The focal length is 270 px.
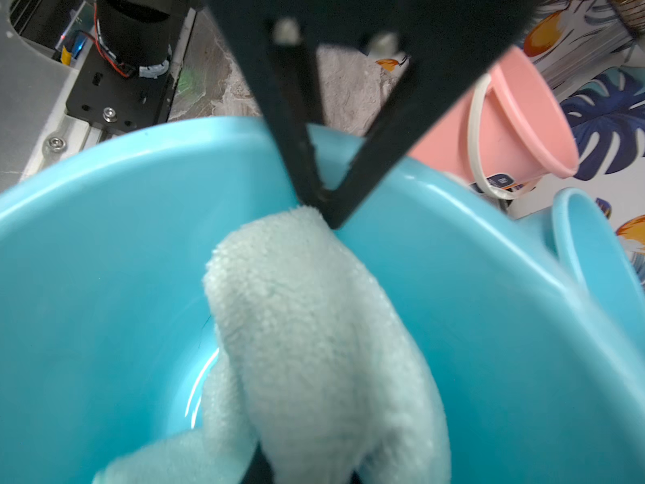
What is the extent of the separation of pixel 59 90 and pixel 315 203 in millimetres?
312

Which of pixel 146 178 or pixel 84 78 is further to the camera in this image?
pixel 84 78

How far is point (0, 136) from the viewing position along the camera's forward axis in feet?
0.673

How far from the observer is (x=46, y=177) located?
0.213ft

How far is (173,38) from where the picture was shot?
32.6cm

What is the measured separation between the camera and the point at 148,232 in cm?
9.5

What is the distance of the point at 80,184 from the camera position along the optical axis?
0.068 meters

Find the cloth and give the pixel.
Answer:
(316, 336)

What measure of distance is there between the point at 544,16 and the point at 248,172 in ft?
2.572

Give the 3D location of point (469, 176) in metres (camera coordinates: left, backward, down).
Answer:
(-0.234, -0.453, -0.100)

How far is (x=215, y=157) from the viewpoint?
84mm

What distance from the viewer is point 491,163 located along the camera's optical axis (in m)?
0.423

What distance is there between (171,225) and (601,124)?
83.5cm

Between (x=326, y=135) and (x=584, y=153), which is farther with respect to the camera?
(x=584, y=153)

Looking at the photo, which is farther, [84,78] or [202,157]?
[84,78]

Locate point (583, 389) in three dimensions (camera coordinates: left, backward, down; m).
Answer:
(-0.063, -0.071, 0.033)

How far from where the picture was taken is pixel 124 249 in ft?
0.302

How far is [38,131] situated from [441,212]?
1.084 feet
